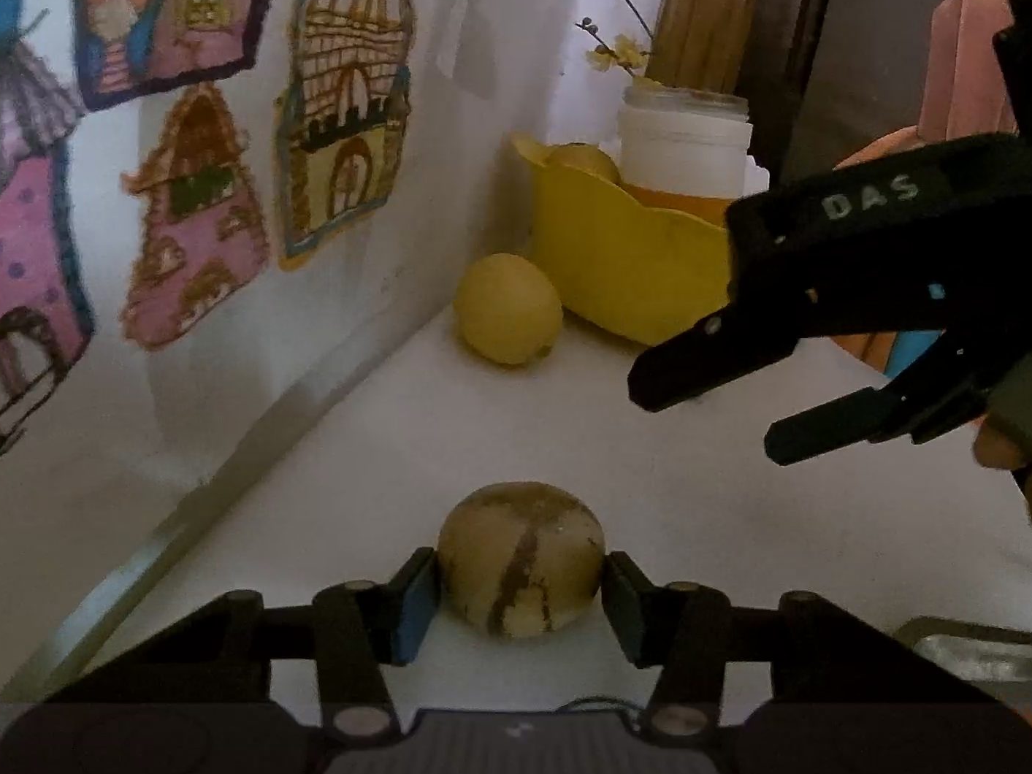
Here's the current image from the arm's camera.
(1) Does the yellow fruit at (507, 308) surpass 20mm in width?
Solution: yes
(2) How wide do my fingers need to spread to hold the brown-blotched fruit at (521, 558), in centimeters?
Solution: 4.8cm
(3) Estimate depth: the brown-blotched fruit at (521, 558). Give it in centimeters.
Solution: 14.0cm
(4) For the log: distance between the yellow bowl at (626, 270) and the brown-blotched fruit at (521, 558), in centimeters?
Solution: 19.3cm
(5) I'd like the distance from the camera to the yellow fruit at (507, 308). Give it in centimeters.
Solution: 25.8cm
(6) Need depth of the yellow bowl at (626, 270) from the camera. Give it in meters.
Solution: 0.280m
